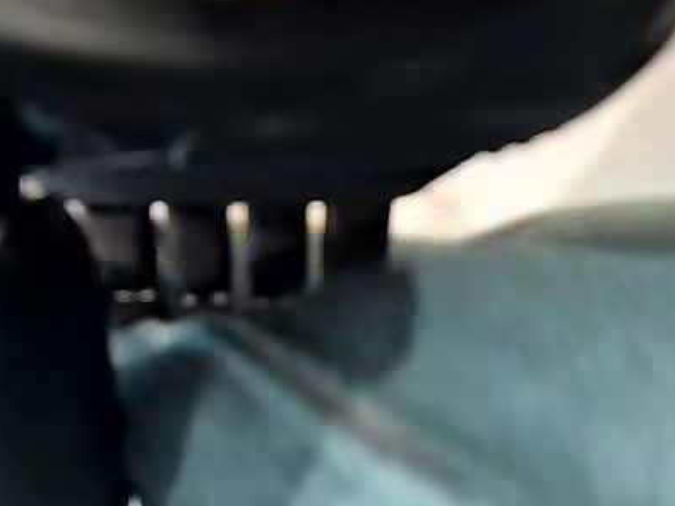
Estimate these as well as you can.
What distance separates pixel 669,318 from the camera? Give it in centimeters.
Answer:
8.4
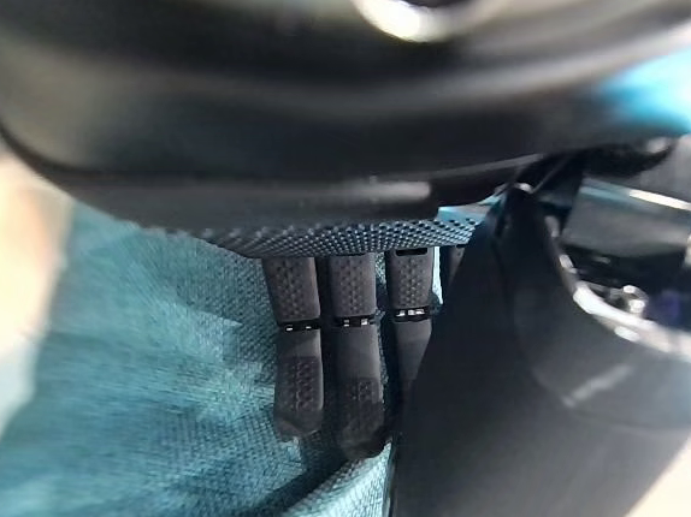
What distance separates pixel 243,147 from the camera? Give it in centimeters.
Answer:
5.6
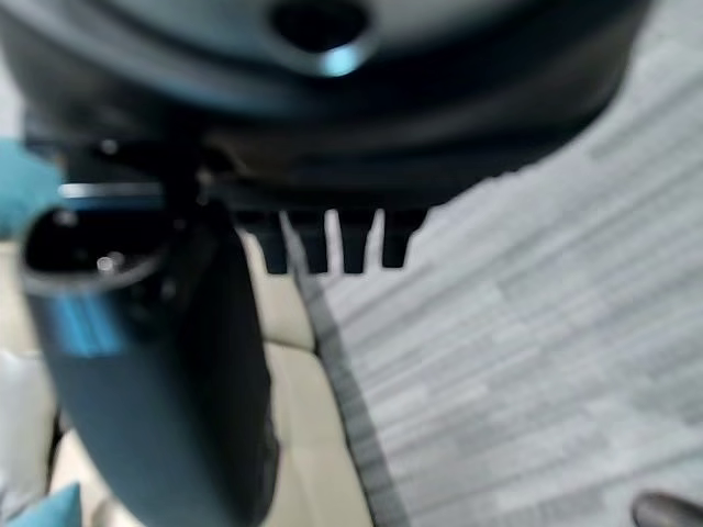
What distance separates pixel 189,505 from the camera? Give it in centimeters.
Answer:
6.7
